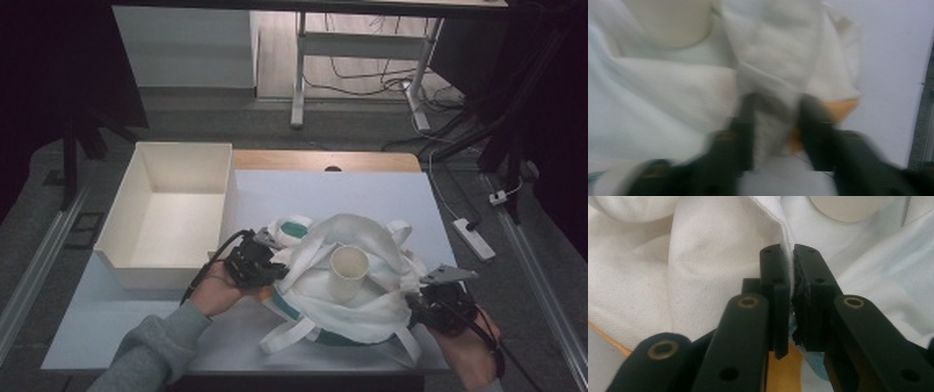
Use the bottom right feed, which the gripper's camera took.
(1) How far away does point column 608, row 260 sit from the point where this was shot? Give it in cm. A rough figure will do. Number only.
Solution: 14
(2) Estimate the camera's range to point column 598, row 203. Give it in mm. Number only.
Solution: 141
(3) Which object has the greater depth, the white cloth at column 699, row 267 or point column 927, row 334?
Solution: point column 927, row 334
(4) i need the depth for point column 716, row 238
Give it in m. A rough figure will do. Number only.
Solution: 0.14
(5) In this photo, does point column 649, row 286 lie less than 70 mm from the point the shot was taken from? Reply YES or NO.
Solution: NO
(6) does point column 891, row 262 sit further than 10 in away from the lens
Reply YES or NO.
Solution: NO
